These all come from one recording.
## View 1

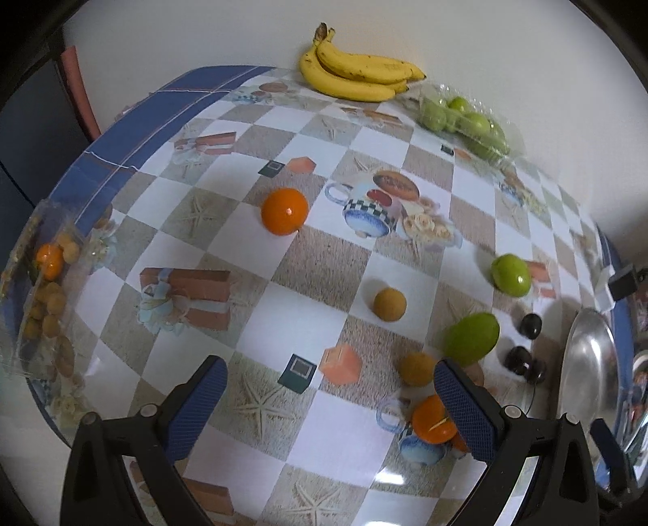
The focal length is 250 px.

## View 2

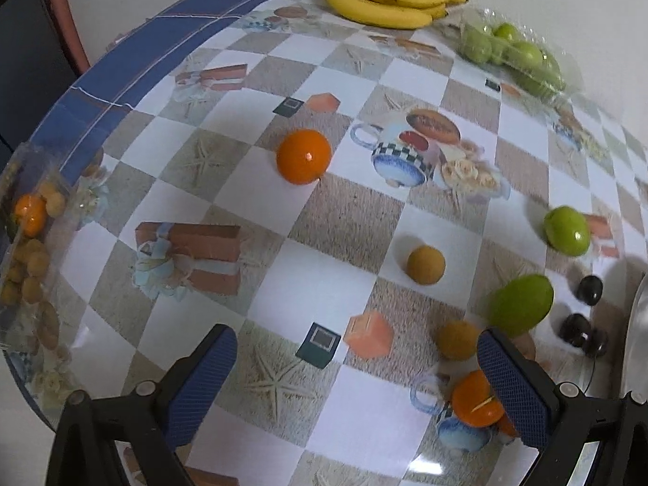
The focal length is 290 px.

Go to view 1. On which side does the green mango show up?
right
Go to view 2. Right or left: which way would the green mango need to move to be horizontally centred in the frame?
left
